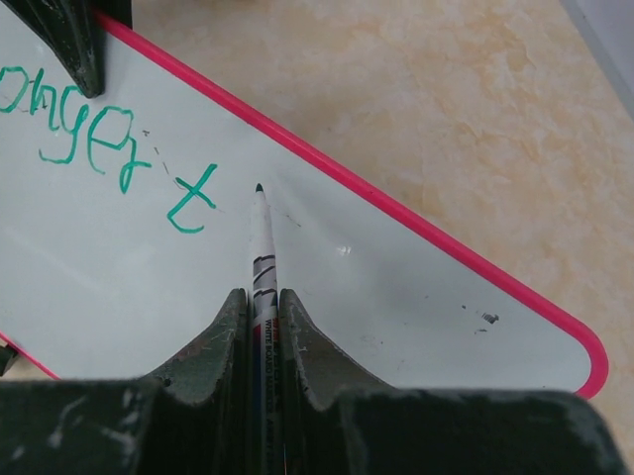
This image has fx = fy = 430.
distance camera the spot at (520, 238)
[1] 1203 mm [2] 446 mm [3] 732 mm
2
What depth would a depth sensor at the camera report for the spot at (195, 244)?
[1] 1061 mm [2] 492 mm [3] 229 mm [4] 2285 mm
3
ok so the spot at (110, 92) and the spot at (229, 90), which one is further away from the camera in this shot
[1] the spot at (229, 90) [2] the spot at (110, 92)
1
